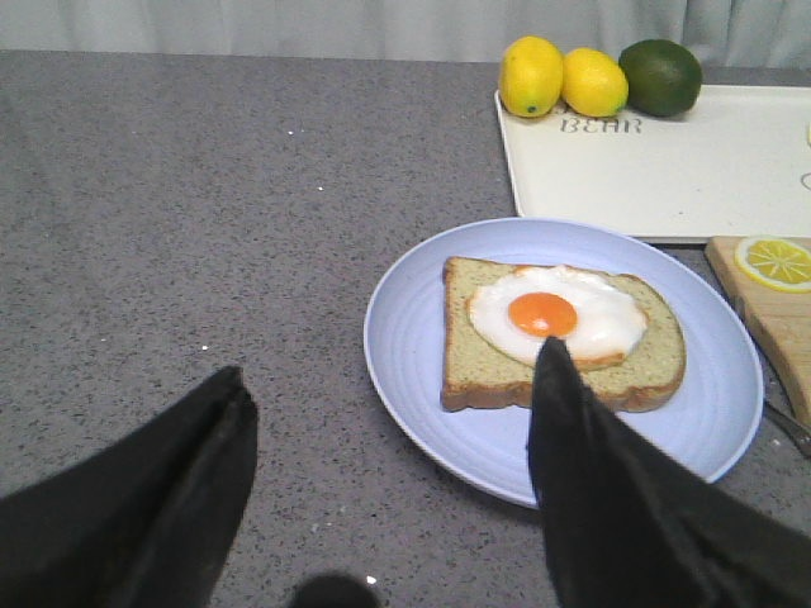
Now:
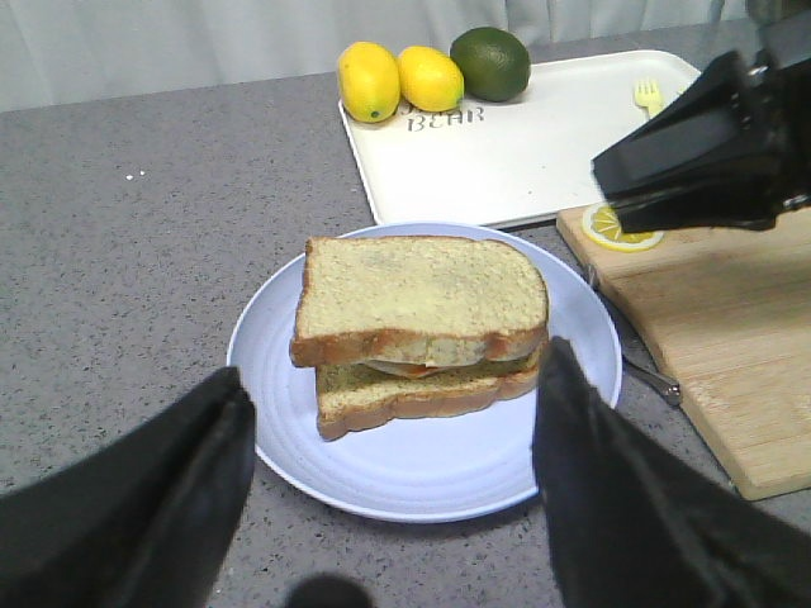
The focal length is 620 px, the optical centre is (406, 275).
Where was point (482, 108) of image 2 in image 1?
[640, 120]
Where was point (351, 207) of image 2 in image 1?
[494, 195]
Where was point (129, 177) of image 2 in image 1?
[290, 133]
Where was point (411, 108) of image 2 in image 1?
[566, 109]
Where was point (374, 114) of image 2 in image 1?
[531, 109]
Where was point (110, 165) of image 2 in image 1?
[275, 118]
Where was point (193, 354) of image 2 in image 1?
[329, 304]
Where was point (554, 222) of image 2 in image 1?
[703, 247]
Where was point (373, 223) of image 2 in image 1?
[514, 214]
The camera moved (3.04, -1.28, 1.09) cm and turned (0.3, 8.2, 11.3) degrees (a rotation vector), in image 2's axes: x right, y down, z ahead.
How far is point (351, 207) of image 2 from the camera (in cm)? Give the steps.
Match in image 1: (494, 195)
Lens distortion: small
With the camera's turn undone = (494, 195) rotated by (-0.3, -8.2, -11.3) degrees = (388, 192)
Disparity in x = 388 − 351 = 37 px
Pixels from centre = 388 − 406 = -18 px
Depth = (focal length × move right − pixels from centre × move ahead) / disparity = (620 × 3.04 − (-18) × 1.09) / 37 = (1884.8 − (-19.62)) / 37 = 1904.42 / 37 = 51.5 cm
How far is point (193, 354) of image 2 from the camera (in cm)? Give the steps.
Match in image 1: (329, 304)
Lens distortion: small
With the camera's turn undone = (329, 304) rotated by (-0.3, -8.2, -11.3) degrees = (245, 332)
Disparity in x = 245 − 193 = 52 px
Pixels from centre = 245 − 406 = -161 px
Depth = (focal length × move right − pixels from centre × move ahead) / disparity = (620 × 3.04 − (-161) × 1.09) / 52 = (1884.8 − (-175.49)) / 52 = 2060.29 / 52 = 39.6 cm
